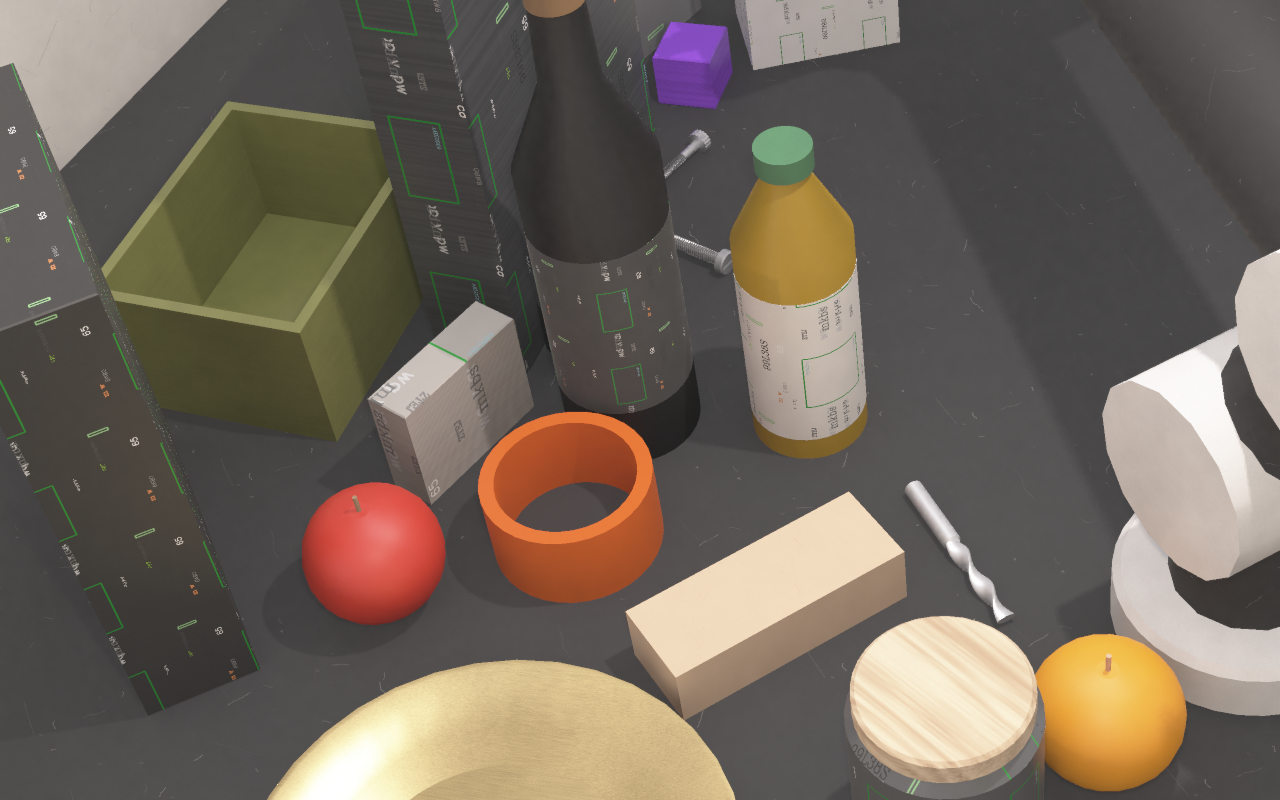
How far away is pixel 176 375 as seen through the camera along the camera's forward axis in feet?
3.952

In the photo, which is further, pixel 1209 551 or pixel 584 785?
pixel 584 785

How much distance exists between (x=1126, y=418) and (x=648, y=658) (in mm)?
266

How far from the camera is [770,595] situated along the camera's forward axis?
1.033 meters

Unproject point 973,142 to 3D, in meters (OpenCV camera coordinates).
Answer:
(0.208, -0.161, 1.306)

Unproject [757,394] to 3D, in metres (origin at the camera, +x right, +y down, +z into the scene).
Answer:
(0.063, -0.003, 1.125)

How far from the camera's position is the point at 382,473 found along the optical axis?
1.174m

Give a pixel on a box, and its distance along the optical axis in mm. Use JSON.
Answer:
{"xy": [102, 438], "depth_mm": 947}

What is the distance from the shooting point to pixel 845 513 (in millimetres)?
1064

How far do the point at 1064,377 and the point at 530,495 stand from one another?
11.90 inches

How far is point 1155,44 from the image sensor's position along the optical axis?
0.921 meters

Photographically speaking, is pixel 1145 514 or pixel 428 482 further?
pixel 428 482

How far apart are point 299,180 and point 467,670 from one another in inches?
15.75

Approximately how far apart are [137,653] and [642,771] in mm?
261

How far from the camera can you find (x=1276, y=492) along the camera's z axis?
0.887 m

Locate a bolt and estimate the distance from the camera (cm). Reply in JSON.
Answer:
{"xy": [696, 145], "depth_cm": 132.5}

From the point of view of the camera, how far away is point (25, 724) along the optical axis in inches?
42.65

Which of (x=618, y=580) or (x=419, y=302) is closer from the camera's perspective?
(x=618, y=580)

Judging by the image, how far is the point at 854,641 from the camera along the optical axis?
1052mm
